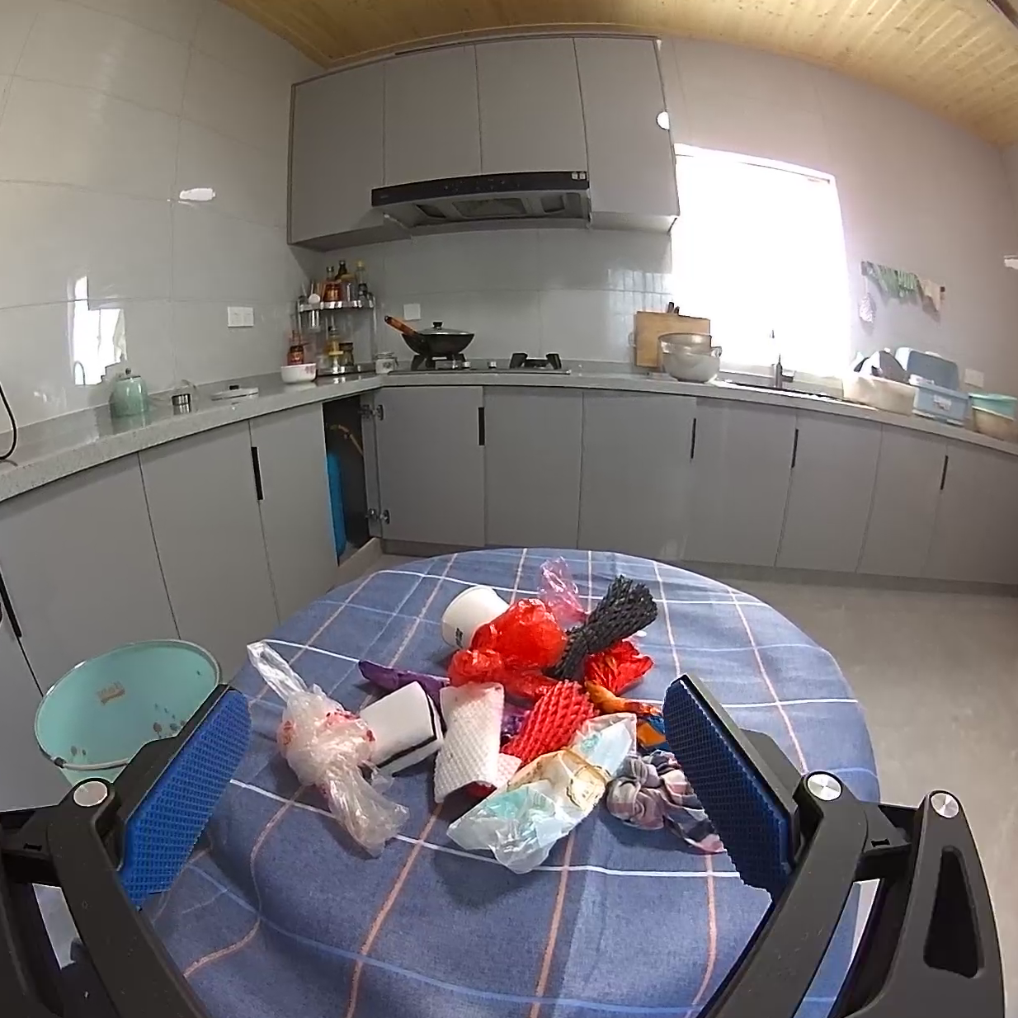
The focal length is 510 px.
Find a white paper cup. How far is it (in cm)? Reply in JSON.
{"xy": [478, 605], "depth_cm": 46.5}
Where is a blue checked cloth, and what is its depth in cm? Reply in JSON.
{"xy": [336, 959], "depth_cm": 19.1}
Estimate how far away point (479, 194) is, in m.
1.71
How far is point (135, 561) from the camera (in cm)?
93.7
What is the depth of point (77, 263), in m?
1.09
